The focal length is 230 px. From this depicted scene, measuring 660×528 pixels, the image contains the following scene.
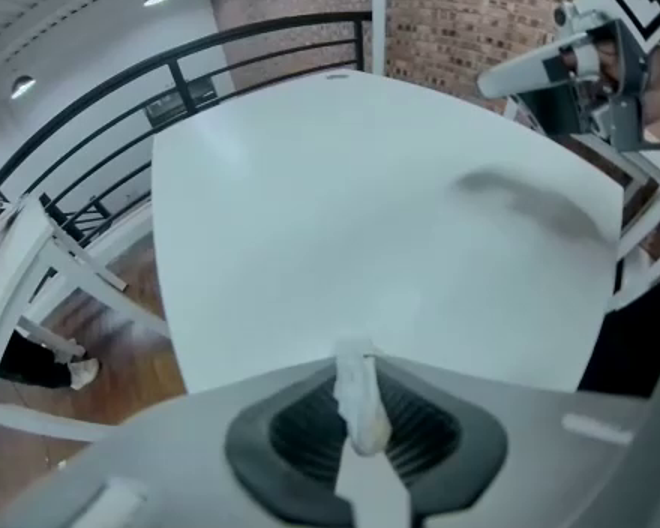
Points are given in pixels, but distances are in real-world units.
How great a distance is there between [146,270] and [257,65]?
3856 mm

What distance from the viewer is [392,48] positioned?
1.28 m

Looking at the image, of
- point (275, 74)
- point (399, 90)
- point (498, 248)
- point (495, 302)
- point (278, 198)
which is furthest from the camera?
point (275, 74)

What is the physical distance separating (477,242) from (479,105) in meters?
1.62

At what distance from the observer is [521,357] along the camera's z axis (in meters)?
0.12

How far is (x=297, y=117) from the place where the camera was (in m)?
0.36

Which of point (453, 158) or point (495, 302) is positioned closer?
point (495, 302)

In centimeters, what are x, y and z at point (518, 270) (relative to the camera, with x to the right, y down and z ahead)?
(15.9, 0.9, 15.5)

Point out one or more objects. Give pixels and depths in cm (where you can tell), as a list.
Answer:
- tabletop [369,225]: 20.3 cm
- railing [234,45]

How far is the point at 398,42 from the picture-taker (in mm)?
1205

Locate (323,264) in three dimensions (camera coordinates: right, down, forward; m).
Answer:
(-0.006, 0.001, 0.185)

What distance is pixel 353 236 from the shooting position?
0.20 metres

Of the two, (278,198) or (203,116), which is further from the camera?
(203,116)

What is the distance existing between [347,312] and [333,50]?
2671mm

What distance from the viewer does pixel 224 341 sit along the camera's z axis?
157 mm

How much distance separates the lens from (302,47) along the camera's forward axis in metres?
1.16

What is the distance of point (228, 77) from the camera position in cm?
419.4

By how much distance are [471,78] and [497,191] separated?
154.4 centimetres
